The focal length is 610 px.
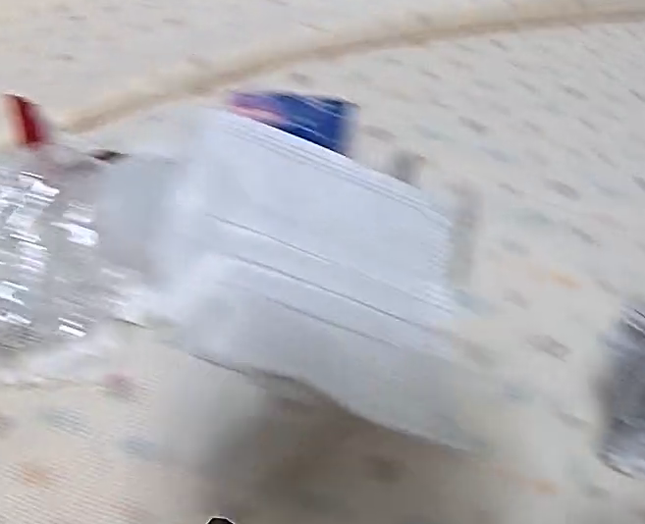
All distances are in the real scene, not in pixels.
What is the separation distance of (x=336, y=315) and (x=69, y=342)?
9.6 centimetres

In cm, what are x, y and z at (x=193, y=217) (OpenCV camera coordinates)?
(-3.5, -1.3, 16.1)

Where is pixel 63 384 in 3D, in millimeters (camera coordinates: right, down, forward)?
(-88, 36, 185)

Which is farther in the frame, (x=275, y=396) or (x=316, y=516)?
(x=275, y=396)

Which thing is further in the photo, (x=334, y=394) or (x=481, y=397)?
(x=481, y=397)

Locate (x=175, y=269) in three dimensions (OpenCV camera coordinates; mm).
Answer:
(-38, 1, 153)

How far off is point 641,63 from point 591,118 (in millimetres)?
101

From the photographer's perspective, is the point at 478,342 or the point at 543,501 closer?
the point at 543,501

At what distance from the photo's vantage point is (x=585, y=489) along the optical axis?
0.555 feet

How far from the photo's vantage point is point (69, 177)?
18.2 centimetres

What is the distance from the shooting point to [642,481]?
169mm

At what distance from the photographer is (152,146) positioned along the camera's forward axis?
25.3 cm

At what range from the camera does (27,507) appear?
159 mm

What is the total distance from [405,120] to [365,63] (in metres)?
0.049

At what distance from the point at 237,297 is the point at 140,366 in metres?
0.059

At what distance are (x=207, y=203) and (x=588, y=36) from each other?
30.6cm

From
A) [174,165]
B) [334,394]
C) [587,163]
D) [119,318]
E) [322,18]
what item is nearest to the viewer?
[334,394]

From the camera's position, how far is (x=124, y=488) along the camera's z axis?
16.5 centimetres

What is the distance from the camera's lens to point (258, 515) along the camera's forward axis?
163 millimetres

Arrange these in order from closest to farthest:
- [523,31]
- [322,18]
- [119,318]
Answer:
1. [119,318]
2. [322,18]
3. [523,31]

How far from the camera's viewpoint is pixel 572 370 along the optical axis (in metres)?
0.197

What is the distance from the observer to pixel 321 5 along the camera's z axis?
32.4cm

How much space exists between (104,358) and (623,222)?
0.219 meters
